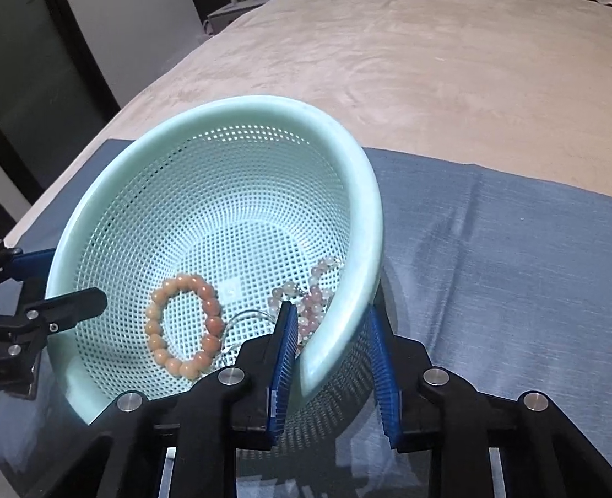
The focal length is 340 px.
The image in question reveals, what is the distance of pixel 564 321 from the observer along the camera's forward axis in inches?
6.60

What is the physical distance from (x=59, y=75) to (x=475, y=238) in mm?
1778

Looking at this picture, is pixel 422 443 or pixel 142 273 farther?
pixel 142 273

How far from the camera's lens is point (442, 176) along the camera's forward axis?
0.261 m

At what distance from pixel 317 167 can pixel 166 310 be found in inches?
5.63

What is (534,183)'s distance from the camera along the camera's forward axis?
0.761 ft

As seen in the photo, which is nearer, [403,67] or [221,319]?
[221,319]

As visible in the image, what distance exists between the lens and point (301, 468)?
164 mm

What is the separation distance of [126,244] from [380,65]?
15.55 inches

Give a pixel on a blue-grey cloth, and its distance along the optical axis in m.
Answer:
[547,257], 0.196 m

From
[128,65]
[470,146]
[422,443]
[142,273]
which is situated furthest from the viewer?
[128,65]

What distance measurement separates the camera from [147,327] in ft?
0.694

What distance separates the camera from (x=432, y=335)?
7.55 inches

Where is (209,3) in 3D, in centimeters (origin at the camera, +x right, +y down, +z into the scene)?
(-62.4, -148.9, 161.2)

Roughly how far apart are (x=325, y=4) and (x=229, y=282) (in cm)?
87.8

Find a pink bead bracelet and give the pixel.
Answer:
(315, 296)

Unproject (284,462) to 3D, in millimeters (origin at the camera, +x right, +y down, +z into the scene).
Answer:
(-14, 125, 168)

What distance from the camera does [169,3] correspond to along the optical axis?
1509 millimetres

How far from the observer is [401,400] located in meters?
0.071

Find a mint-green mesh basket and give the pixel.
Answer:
(217, 119)

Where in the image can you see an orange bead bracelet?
[161,301]
